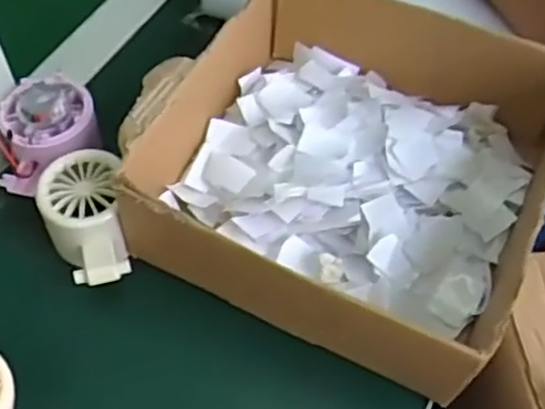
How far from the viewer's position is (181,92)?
1.259ft

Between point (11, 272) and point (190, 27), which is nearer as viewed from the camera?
point (11, 272)

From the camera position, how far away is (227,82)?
1.428 feet

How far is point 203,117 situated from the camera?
1.386 feet

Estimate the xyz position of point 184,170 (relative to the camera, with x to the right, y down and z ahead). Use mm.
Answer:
(-55, -21, 418)

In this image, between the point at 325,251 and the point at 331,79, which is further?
the point at 331,79

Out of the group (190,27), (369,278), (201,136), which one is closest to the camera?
(369,278)

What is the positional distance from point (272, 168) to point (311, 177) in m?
0.027

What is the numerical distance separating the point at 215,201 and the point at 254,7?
0.411 feet

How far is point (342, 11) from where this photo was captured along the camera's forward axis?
1.468 feet

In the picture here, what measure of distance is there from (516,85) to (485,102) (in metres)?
0.024

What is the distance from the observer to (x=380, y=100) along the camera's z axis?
42.0 centimetres

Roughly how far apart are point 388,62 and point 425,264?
151 millimetres

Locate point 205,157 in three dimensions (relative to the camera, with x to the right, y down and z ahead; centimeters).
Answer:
(-4.2, -2.9, 42.0)

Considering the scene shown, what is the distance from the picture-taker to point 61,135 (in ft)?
1.288

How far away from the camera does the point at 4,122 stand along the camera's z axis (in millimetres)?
396

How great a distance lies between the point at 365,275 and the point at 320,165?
70mm

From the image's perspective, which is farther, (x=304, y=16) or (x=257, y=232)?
(x=304, y=16)

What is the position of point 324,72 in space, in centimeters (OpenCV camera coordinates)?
(3.4, -8.9, 45.9)

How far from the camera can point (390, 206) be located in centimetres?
38.8

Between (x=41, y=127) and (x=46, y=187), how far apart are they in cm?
4.0

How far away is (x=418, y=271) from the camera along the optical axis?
1.235 ft

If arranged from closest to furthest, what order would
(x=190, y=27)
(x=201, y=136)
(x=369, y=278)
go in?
(x=369, y=278) → (x=201, y=136) → (x=190, y=27)
